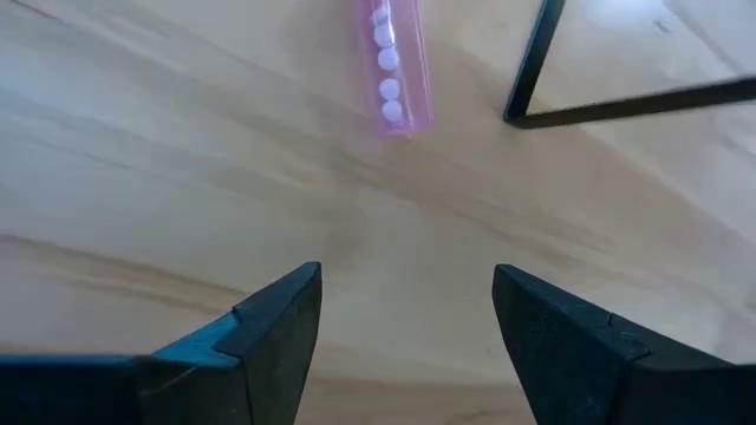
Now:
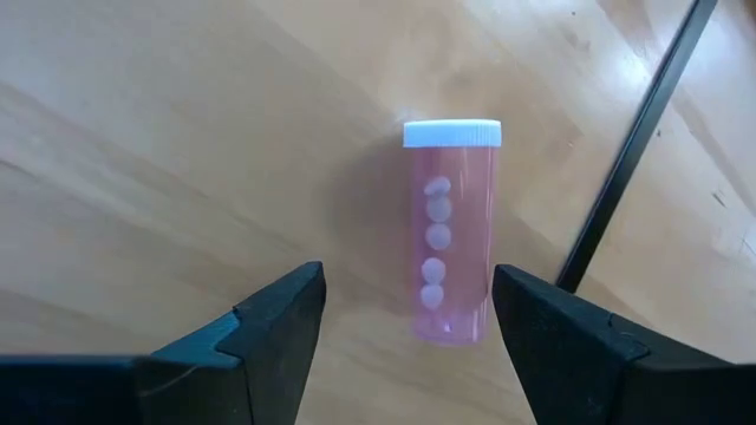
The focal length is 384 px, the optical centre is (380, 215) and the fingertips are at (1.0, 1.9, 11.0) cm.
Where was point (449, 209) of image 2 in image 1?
[393, 34]
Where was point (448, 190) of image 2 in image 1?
[389, 18]
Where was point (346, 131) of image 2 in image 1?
out of view
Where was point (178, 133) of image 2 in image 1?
out of view
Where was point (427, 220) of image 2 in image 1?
[376, 47]
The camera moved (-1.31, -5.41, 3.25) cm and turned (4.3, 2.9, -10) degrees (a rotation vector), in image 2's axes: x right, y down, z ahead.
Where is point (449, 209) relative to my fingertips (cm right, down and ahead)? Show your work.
Match in image 1: (393, 34)
Lens distortion: small
With the camera's turn undone = (393, 34) rotated by (-4.3, -2.9, 10) degrees = (401, 71)
Shift in y = 71 - 209 = -138 px
Pixels from centre = 71 - 215 = -144 px
Depth = (focal length · move down - pixels from centre · move ahead) / shift = (384 · (-5.41) - (-144) · 3.25) / (-138) = (-2077.44 - (-468)) / (-138) = -1609.44 / (-138) = 11.7 cm
Right of the camera = (x - centre x) · depth / focal length = (449 - 380) · 11.7 / 384 = 2.1 cm
Down from the camera = (y - centre y) · depth / focal length = (209 - 215) · 11.7 / 384 = -0.2 cm
From the fingertips = (right, down, depth) - fingertips = (2.1, -0.2, 11.7) - (1.0, 1.9, 11.0) = (1.1, -2.1, 0.7) cm
Between the fingers? maybe
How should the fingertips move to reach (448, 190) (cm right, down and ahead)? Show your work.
Match in image 1: (389, 18)
Lens distortion: small
With the camera's turn undone = (389, 18) rotated by (-4.3, -2.9, 10) degrees = (400, 56)
Shift in y = 56 - 190 = -134 px
Pixels from centre = 56 - 215 = -159 px
Depth = (focal length · move down - pixels from centre · move ahead) / shift = (384 · (-5.41) - (-159) · 3.25) / (-134) = (-2077.44 - (-516.75)) / (-134) = -1560.69 / (-134) = 11.6 cm
Right of the camera = (x - centre x) · depth / focal length = (448 - 380) · 11.6 / 384 = 2.1 cm
Down from the camera = (y - centre y) · depth / focal length = (190 - 215) · 11.6 / 384 = -0.8 cm
From the fingertips = (right, down, depth) - fingertips = (2.1, -0.8, 11.6) - (1.0, 1.9, 11.0) = (1.1, -2.7, 0.6) cm
Between the fingers? no
